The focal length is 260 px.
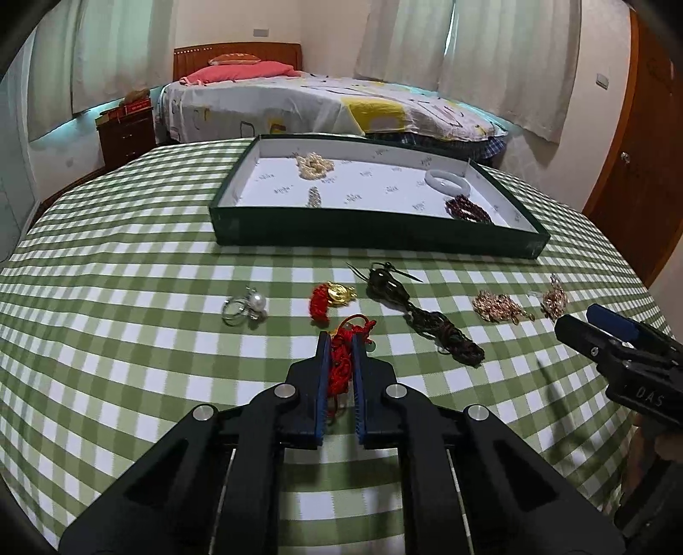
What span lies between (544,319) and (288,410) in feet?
0.716

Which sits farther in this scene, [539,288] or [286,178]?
[286,178]

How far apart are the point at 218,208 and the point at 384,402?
16.1 cm

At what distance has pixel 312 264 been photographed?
0.190 metres

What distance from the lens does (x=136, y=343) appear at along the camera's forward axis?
0.399 feet

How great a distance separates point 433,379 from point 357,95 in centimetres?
69.7

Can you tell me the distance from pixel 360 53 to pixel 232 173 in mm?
2230

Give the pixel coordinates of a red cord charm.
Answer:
[342,363]

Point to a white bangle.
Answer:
(448, 184)

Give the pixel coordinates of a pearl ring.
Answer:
[245, 305]

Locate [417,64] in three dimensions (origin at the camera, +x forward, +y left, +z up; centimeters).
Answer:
(134.9, -53.3, 148.6)

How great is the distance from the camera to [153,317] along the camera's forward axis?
0.137 m

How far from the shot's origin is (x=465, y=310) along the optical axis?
17.5cm

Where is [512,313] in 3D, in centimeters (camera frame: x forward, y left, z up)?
(17.5, -13.5, -2.9)

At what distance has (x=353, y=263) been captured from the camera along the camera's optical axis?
0.196m

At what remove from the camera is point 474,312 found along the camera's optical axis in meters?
0.174

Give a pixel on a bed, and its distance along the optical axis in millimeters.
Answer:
[342,107], 474 millimeters

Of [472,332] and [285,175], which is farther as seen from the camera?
[285,175]

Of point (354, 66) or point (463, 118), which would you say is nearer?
point (463, 118)

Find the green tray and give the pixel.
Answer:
[375, 237]

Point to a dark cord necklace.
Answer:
[427, 320]

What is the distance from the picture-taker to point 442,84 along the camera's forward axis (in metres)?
1.373

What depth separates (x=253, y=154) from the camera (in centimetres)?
29.7
